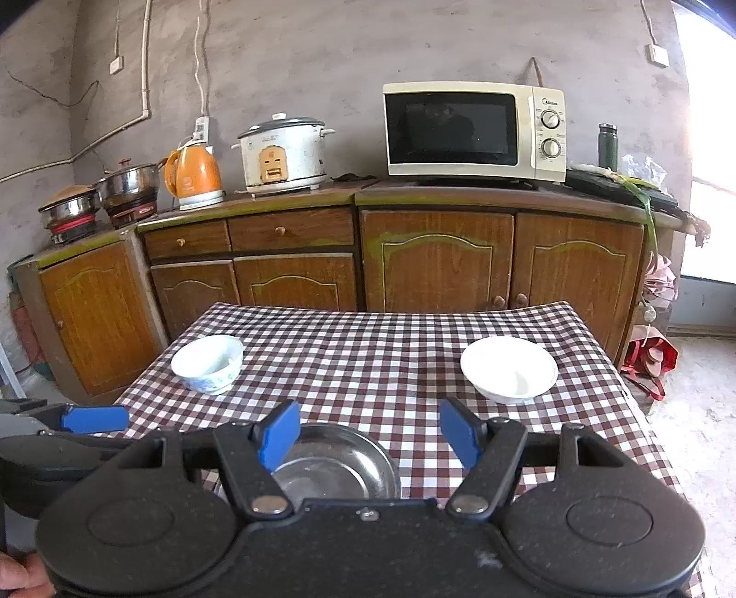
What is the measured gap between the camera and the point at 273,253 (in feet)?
2.972

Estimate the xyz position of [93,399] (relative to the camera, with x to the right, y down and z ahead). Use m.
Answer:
(-1.107, 0.309, 1.008)

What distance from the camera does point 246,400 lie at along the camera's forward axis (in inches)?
20.31

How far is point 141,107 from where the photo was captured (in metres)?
1.181

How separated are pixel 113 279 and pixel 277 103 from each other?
91.4 cm

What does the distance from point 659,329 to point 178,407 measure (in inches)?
70.36

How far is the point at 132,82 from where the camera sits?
3.644ft

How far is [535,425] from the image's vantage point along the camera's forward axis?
16.75 inches

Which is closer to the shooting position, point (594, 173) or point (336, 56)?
point (594, 173)

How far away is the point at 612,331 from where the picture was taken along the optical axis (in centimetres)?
77.8

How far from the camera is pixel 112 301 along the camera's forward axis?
0.956 metres

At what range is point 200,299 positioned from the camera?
1019mm

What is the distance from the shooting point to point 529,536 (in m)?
0.045

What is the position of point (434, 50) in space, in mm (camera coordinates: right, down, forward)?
(236, -984, 931)

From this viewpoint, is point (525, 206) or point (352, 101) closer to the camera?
point (525, 206)

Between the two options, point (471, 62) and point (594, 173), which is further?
point (471, 62)

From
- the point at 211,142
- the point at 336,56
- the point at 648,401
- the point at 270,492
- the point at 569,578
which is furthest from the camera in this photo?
the point at 211,142

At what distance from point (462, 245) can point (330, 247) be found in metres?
0.334

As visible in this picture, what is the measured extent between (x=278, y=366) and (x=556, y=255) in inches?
26.73

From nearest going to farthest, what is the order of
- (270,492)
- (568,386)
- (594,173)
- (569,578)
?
1. (569,578)
2. (270,492)
3. (568,386)
4. (594,173)

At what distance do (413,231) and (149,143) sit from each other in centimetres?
146.9

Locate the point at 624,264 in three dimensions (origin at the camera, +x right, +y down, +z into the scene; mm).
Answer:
(656, -147, 689)

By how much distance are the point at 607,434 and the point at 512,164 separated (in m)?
0.648
